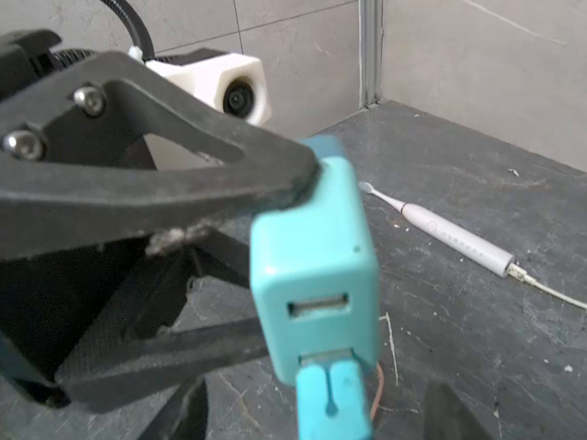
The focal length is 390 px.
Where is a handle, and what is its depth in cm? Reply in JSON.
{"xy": [492, 257], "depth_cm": 40.2}
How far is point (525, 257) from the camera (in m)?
0.425
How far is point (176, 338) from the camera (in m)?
0.110
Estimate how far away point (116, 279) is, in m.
0.132
